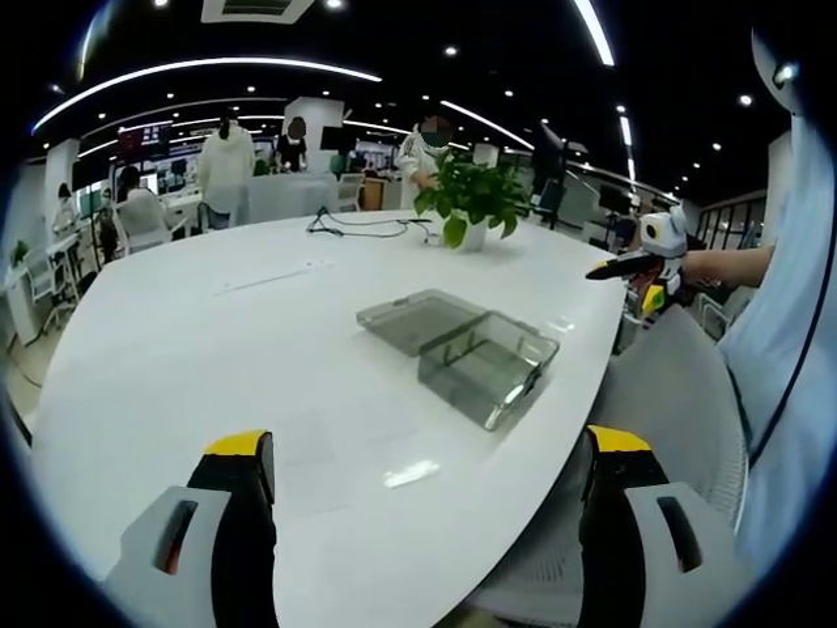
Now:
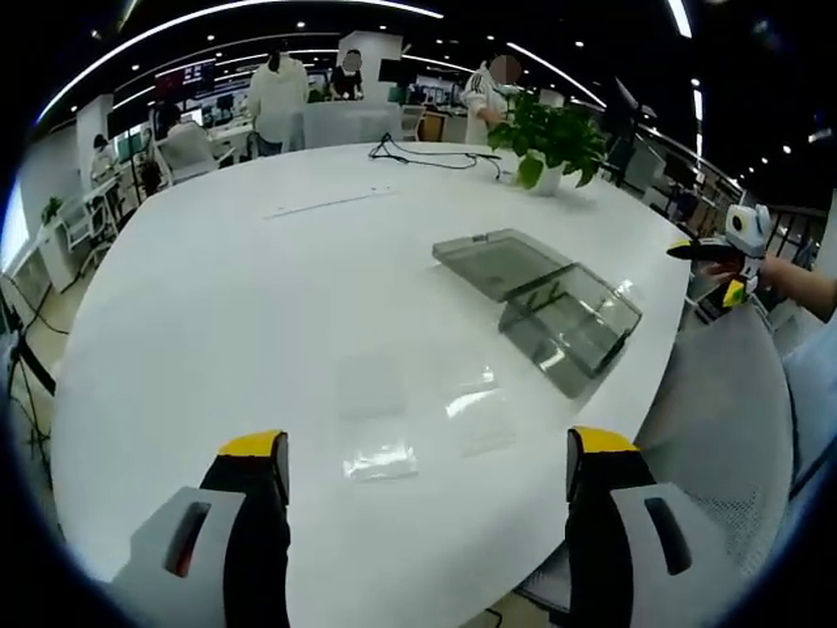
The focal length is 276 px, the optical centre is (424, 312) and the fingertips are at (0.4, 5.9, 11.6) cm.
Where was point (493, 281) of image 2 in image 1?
[411, 339]
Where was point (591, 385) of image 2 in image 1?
[513, 416]
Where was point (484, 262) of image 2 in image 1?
[404, 323]
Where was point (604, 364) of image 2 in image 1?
[522, 396]
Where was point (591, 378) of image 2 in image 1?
[512, 411]
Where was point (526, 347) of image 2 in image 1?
[444, 393]
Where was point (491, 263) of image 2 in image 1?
[410, 323]
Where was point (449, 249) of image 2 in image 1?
[372, 315]
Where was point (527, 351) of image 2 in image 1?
[445, 396]
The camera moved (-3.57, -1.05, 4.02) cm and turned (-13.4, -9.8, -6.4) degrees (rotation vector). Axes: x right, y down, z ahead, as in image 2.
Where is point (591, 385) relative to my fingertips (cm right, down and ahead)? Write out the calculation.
In image 1: (513, 416)
Lens distortion: too large to triangulate
Estimated depth ≈ 24.3 cm
Right of the camera ≈ 17.4 cm
Down from the camera ≈ 7.6 cm
From the fingertips = (right, down, depth) - fingertips = (17.4, 7.6, 24.3) - (0.4, 5.9, 11.6) = (17.0, 1.7, 12.7) cm
Would the fingertips close on that exact spot? no
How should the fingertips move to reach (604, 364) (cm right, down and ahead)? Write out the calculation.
In image 1: (522, 396)
Lens distortion: too large to triangulate
Estimated depth ≈ 20.6 cm
Right of the camera ≈ 16.1 cm
Down from the camera ≈ 4.7 cm
From the fingertips = (right, down, depth) - fingertips = (16.1, 4.7, 20.6) - (0.4, 5.9, 11.6) = (15.7, -1.2, 9.0) cm
Would the fingertips close on that exact spot? no
